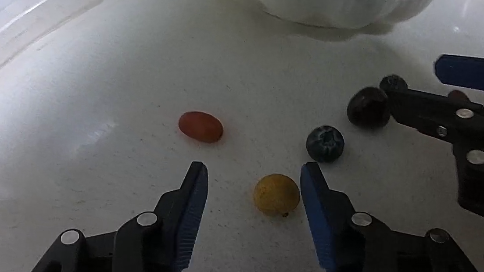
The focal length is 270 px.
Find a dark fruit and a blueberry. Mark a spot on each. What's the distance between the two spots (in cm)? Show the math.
Dark fruit: pixel (367, 109), depth ≈ 15.4 cm
Blueberry: pixel (326, 141), depth ≈ 14.7 cm
Difference in the image plane ≈ 3.3 cm
Depth difference = 15.4 - 14.7 = 0.7 cm
Distance = √(difference in the image plane² + depth difference²) = √(3.3² + 0.7²) = 3.4 cm
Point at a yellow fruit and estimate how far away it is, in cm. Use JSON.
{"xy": [277, 196], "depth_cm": 12.2}
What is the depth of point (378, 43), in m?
0.224
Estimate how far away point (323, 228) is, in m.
0.074
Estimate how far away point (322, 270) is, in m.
0.112
